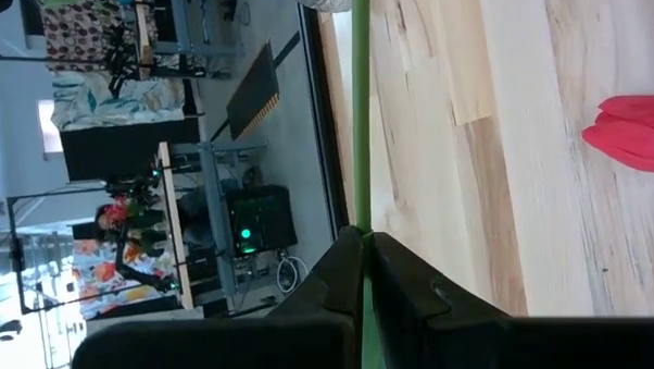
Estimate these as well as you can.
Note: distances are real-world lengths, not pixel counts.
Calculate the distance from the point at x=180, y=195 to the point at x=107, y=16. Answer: 1.67m
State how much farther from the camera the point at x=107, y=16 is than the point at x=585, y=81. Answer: 2.87m
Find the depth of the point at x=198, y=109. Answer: 5.07m
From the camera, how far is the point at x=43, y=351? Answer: 3.41m
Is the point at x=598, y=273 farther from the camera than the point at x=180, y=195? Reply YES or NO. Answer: NO
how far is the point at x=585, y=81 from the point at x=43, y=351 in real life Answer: 4.63m
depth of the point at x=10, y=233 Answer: 2.71m
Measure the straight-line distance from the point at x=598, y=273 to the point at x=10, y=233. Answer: 3.61m
